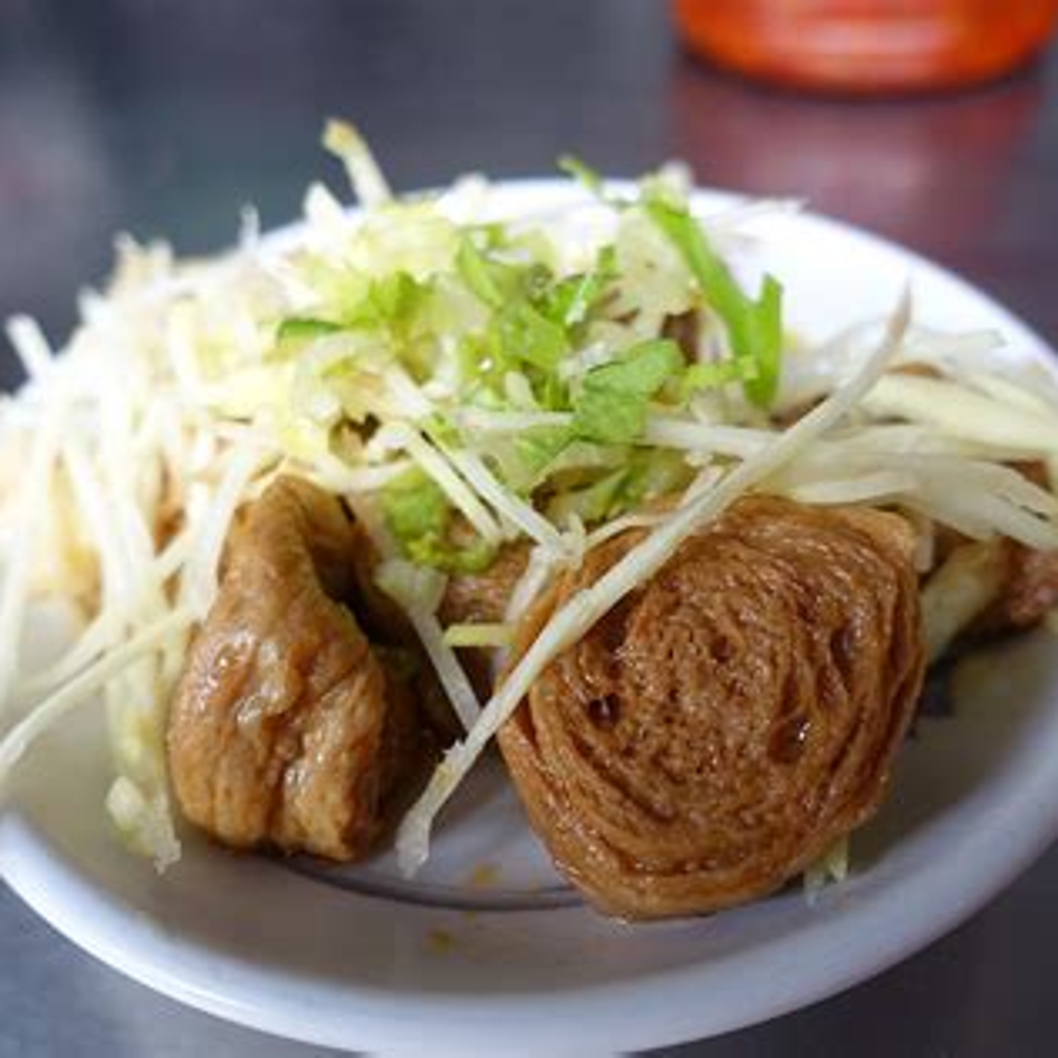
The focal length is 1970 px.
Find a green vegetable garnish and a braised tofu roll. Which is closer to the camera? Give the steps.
Green vegetable garnish: pixel (731, 303), depth ≈ 24.4 cm
Braised tofu roll: pixel (721, 708), depth ≈ 20.4 cm
Compare the depths: 20.4 < 24.4
Answer: braised tofu roll
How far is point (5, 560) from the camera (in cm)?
25.1
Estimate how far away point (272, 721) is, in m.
0.22
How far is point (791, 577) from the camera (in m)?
0.21
